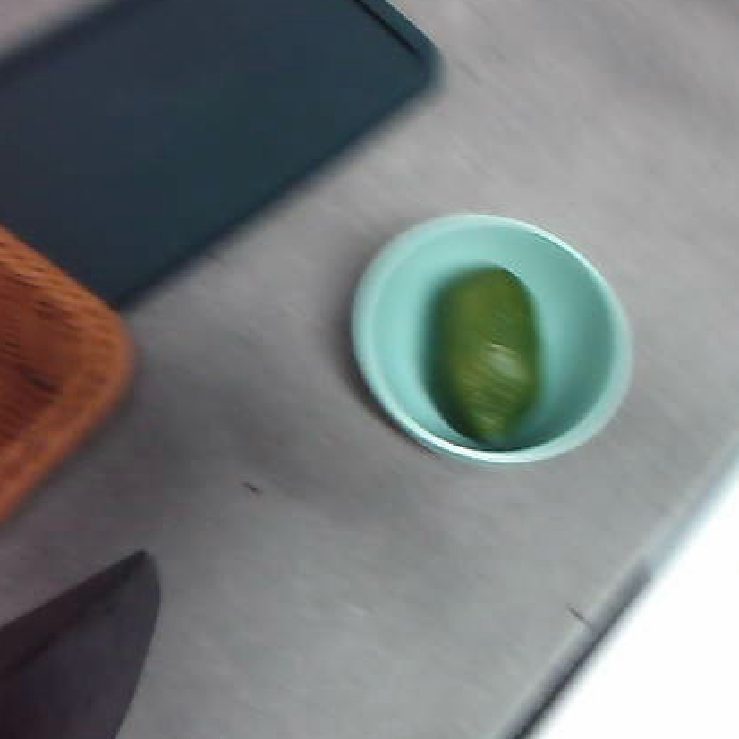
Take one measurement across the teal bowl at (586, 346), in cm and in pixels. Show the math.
Physical span ≈ 12.6 cm
Edge pixels: (353, 339), (628, 339)
Apparent span = 628 − 353 = 275 px
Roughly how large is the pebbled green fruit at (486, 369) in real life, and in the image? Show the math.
Physical span ≈ 8.3 cm
Edge pixels: (482, 271), (489, 442)
Apparent span = √((489 − 482)² + (442 − 271)²) = 171 px
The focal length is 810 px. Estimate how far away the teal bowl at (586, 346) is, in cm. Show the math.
Depth = focal length × physical span / apparent span = 810 × 12.6 / 275 = 37.1 cm
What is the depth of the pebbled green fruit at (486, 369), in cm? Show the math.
Depth = focal length × physical span / apparent span = 810 × 8.3 / 171 = 39.3 cm
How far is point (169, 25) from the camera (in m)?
0.472
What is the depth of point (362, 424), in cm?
39.5
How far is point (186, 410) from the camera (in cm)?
38.6
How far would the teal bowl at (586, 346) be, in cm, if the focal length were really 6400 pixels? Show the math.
Depth = focal length × physical span / apparent span = 6400 × 12.6 / 275 = 293.2 cm
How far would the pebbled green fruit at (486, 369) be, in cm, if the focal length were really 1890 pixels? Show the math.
Depth = focal length × physical span / apparent span = 1890 × 8.3 / 171 = 91.7 cm
